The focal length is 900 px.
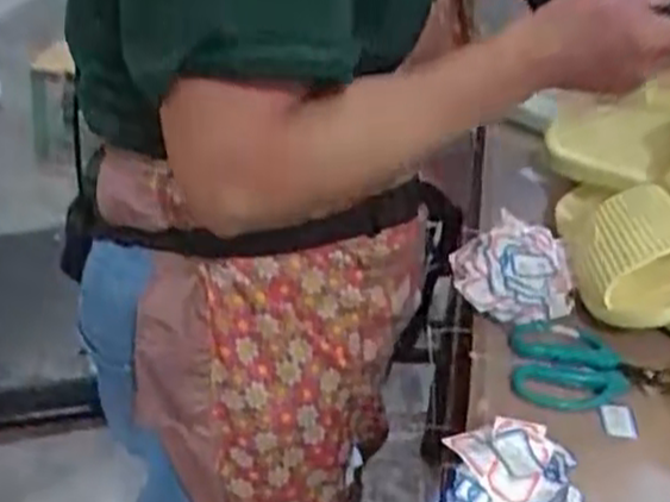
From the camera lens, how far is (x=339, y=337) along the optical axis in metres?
0.70

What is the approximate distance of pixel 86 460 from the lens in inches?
62.81

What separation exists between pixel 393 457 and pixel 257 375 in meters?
1.26

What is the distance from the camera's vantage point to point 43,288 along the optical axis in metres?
1.18

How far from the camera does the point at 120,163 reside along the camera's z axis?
63.8cm

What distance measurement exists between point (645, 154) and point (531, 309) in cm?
28.9

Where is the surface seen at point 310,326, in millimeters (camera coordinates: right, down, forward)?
(-19, 58, 687)

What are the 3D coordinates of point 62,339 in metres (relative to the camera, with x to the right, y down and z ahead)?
(-0.354, 0.115, 1.180)

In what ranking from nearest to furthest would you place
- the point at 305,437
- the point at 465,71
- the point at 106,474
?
the point at 465,71 → the point at 305,437 → the point at 106,474

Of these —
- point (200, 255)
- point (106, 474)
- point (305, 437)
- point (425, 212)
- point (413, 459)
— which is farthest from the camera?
point (413, 459)

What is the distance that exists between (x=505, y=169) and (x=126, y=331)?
0.56 metres

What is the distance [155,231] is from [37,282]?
1.957 ft

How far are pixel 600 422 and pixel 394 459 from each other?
127.1cm

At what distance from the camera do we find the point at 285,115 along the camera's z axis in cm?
50.4

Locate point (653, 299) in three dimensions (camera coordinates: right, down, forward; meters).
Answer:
(0.255, 0.039, 0.714)

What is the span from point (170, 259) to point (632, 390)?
0.35 m

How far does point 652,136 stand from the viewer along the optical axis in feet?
2.95

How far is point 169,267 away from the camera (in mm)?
640

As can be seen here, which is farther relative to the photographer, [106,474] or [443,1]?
[106,474]

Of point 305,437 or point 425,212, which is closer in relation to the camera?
point 305,437

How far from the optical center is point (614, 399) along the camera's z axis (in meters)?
0.66

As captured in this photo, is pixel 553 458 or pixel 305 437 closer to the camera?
pixel 553 458

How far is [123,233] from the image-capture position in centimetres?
65.6
